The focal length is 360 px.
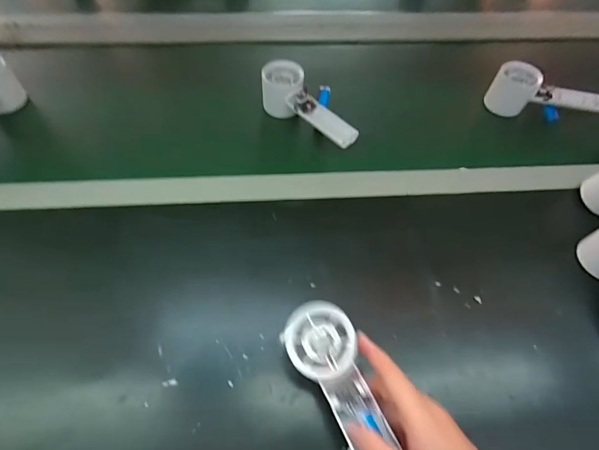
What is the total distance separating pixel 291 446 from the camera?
0.32 m

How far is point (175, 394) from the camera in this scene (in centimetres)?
31.9

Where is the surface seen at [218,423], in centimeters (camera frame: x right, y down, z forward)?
(-7.1, 17.4, 31.3)

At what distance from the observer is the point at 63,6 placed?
89.6 centimetres

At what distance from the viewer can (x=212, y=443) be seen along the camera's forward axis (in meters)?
0.31

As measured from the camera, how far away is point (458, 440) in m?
0.25

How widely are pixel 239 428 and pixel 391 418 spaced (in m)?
0.13

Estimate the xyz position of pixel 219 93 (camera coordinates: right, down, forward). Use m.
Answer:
(-0.176, -0.286, 0.778)

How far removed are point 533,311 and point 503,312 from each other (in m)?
0.03

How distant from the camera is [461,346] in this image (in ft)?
1.18

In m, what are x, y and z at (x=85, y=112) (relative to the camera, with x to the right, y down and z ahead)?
(-0.403, -0.212, 0.666)

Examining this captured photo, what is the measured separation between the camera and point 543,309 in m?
0.39

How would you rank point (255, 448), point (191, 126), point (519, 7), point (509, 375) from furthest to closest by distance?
point (519, 7) → point (191, 126) → point (509, 375) → point (255, 448)

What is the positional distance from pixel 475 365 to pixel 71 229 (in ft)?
1.49

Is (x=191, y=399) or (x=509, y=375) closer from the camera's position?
(x=191, y=399)

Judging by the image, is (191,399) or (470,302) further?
(470,302)

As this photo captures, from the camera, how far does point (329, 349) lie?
11.84 inches

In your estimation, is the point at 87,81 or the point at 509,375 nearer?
the point at 509,375

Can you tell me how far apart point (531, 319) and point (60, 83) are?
80.8cm

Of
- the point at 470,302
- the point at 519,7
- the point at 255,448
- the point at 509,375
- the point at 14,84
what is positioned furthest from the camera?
the point at 519,7

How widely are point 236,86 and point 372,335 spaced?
0.63 meters

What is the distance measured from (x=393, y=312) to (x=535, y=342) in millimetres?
145

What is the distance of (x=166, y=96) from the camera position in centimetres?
74.4
